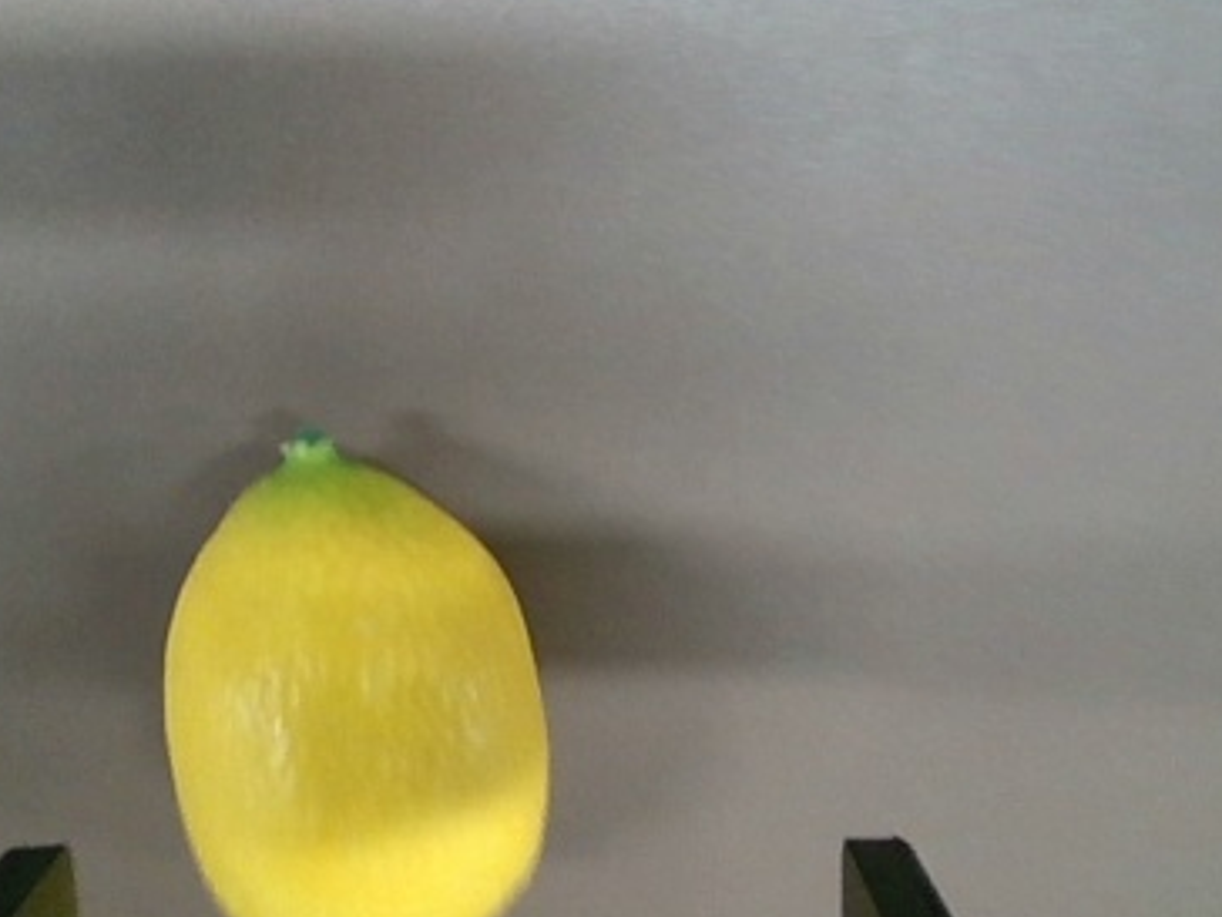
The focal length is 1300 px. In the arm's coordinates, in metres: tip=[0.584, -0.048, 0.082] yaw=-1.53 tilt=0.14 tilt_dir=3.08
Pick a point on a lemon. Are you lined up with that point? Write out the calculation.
Lemon: pixel (357, 730)
Going straight down, the gripper lands at: (478, 721)
Gap right in the picture ≈ -0.017 m
Gap up in the picture ≈ 0.002 m
Picture right, in the arm's axes = (cos(yaw), sin(yaw)) = (cos(-1.53), sin(-1.53)) = (0.041, -0.999)
Picture up, in the arm's axes = (-sin(yaw), cos(yaw)) = (0.999, 0.041)
Move = gap right * picture right + gap up * picture up = -0.017 * (0.041, -0.999) + 0.002 * (0.999, 0.041) = (0.001, 0.017) m
New position = tip + move = (0.584, -0.048) + (0.001, 0.017) = (0.585, -0.031) m
Distance to move = sqrt(0.001^2 + 0.017^2) = 0.017 m
Lined up (within 0.02 m)? 0.017 < 0.02, so yes
